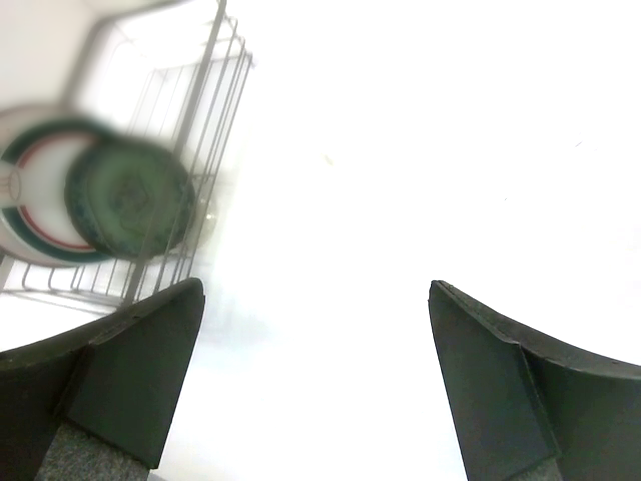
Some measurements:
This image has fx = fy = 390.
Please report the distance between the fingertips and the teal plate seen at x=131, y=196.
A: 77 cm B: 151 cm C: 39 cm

C

